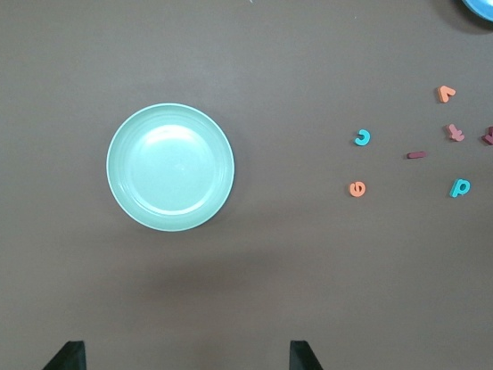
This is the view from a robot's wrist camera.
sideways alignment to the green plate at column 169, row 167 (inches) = 2.2 to the left
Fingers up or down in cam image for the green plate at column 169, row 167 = up
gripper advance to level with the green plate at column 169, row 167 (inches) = 15.8
